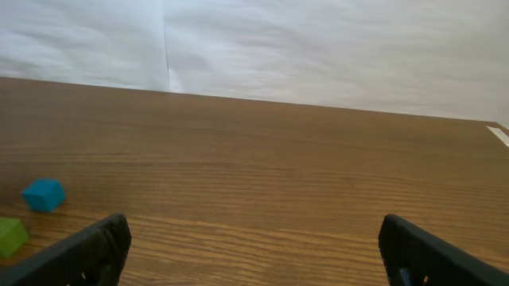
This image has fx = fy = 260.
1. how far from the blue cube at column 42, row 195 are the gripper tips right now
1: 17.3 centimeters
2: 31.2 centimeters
2
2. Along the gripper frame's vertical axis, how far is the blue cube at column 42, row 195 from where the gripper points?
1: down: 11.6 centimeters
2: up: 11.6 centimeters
1
